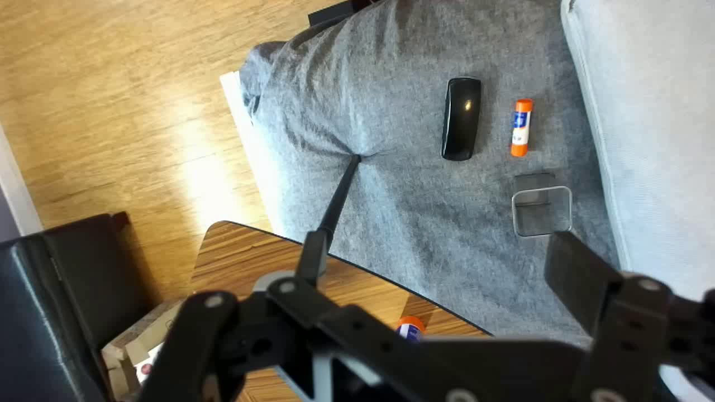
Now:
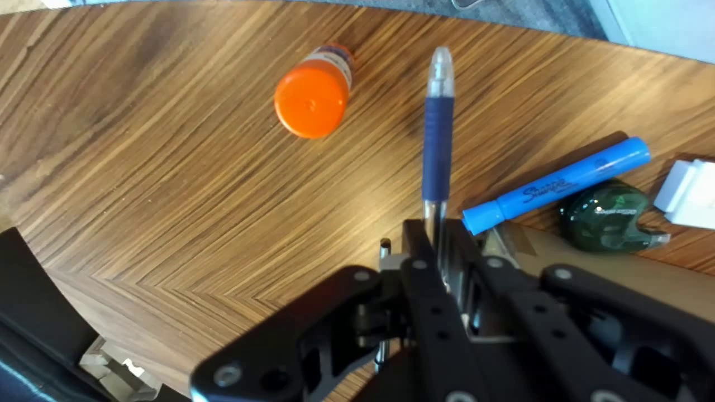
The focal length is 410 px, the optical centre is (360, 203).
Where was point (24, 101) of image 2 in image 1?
[233, 266]
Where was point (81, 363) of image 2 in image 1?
[103, 350]
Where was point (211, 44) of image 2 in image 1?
[350, 287]
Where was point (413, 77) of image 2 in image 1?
hidden
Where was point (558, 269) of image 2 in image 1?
on the gripper
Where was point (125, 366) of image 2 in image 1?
[134, 369]
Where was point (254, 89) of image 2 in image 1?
hidden
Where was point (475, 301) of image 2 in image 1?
on the gripper
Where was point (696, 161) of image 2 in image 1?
out of view
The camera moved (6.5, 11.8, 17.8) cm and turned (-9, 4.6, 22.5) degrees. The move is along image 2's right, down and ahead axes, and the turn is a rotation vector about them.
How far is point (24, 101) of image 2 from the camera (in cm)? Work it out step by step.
In image 1: (233, 266)
Lens distortion: small
With the camera's turn undone = (233, 266) rotated by (9, -4.6, -22.5) degrees = (222, 254)
Disparity in x = 222 − 24 = 198 px
Pixels from centre = 222 − 360 = -138 px
Depth = (focal length × move right − pixels from centre × move ahead) / disparity = (410 × 6.5 − (-138) × 17.8) / 198 = (2665 − (-2456.4)) / 198 = 5121.4 / 198 = 25.9 cm
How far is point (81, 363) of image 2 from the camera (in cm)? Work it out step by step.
In image 1: (103, 350)
Lens distortion: small
With the camera's turn undone = (103, 350) rotated by (9, -4.6, -22.5) degrees = (137, 378)
Disparity in x = 137 − 81 = 56 px
Pixels from centre = 137 − 360 = -223 px
Depth = (focal length × move right − pixels from centre × move ahead) / disparity = (410 × 6.5 − (-223) × 17.8) / 56 = (2665 − (-3969.4)) / 56 = 6634.4 / 56 = 118.5 cm
